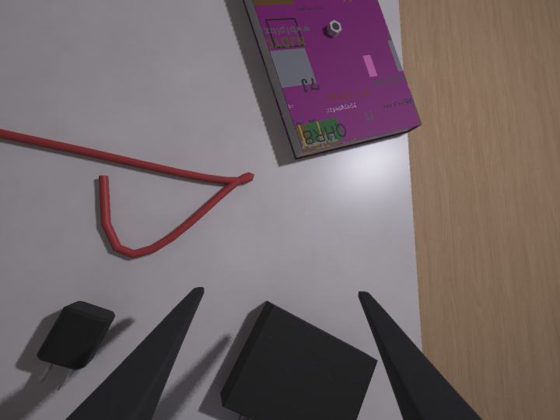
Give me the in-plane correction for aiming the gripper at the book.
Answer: Right 0.051 m, up 0.149 m.
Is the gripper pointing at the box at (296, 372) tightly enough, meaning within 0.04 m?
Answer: No.
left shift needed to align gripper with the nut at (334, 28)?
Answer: No.
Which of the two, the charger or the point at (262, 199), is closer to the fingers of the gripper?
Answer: The point at (262, 199).
